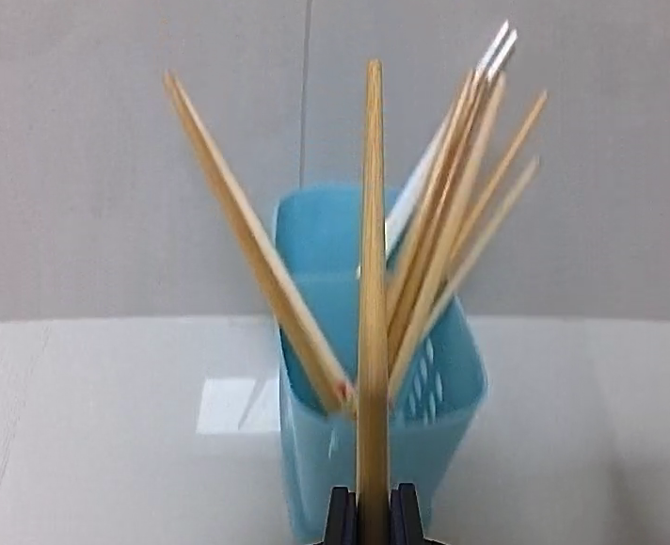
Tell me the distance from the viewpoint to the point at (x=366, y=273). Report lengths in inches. 6 inches
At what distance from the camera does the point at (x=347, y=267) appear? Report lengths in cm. 33 centimetres
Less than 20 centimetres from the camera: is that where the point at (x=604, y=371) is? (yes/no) no
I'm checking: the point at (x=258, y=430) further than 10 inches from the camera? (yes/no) yes
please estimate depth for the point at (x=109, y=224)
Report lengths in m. 0.36 metres
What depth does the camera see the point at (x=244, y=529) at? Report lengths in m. 0.30 metres
